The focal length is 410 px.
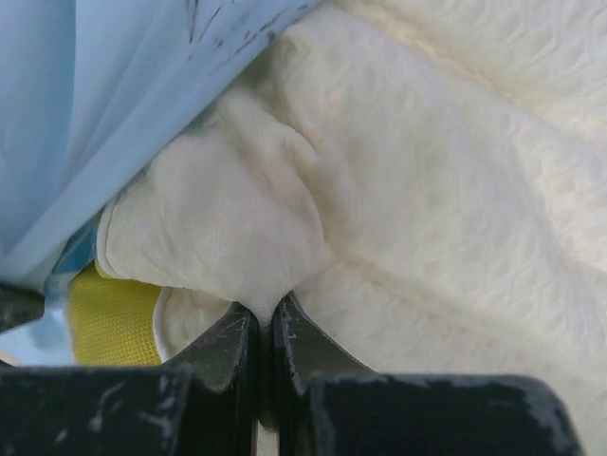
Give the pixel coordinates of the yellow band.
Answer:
(110, 328)

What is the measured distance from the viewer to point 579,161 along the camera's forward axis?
181 millimetres

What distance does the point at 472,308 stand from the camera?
0.597 ft

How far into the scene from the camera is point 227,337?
3.51 inches

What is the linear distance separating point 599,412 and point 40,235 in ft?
0.80

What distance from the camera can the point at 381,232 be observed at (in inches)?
6.83

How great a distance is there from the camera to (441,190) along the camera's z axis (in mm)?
174

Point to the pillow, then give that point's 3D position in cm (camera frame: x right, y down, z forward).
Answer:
(494, 190), at (8.1, -1.6, 17.8)

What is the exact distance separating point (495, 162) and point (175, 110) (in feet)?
0.44

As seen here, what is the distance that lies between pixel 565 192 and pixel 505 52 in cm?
6.5

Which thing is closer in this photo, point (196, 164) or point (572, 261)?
point (196, 164)

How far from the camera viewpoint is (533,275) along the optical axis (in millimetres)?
181

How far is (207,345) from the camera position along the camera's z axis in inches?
3.34

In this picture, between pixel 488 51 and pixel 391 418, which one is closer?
pixel 391 418

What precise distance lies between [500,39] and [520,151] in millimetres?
47

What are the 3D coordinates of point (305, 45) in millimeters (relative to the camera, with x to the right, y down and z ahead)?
(1, -70, 157)

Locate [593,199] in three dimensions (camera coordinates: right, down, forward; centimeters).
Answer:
(12.4, -1.2, 18.2)

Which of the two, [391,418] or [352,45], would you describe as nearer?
[391,418]

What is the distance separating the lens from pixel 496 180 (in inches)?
7.01
